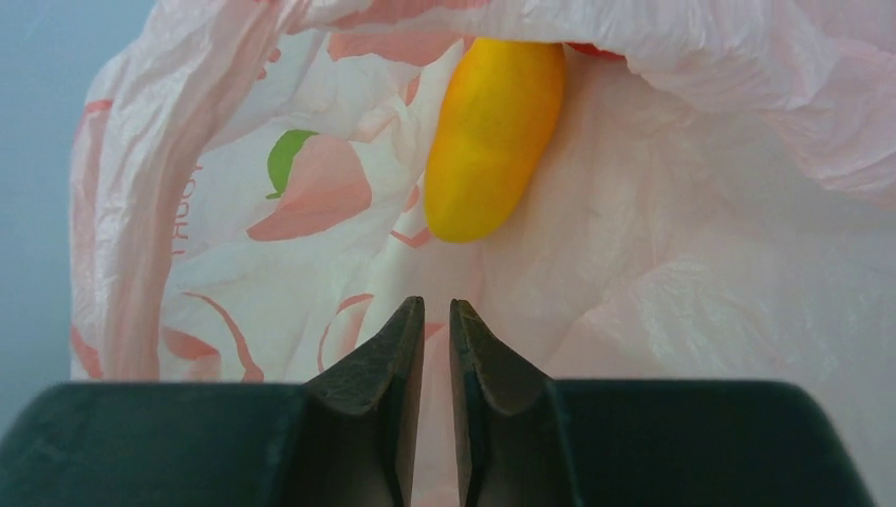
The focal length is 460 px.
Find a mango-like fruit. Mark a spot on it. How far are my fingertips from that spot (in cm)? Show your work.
Where the fingertips would meet: pixel (435, 309), depth ≈ 14.9 cm
Mango-like fruit: pixel (502, 102), depth ≈ 16.9 cm
Ahead = object depth − fingertip depth = 16.9 − 14.9 = 2.0 cm
Right of the fingertips ≈ 2.4 cm
Down from the fingertips ≈ -7.3 cm
Total distance = √(ahead² + right² + down²) = √(2.0² + 2.4² + (-7.3)²) = 7.9 cm
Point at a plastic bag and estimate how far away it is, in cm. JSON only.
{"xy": [679, 263], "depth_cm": 18.4}
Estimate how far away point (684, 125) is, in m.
0.18
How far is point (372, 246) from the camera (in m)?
0.24
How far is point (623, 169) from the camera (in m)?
0.20
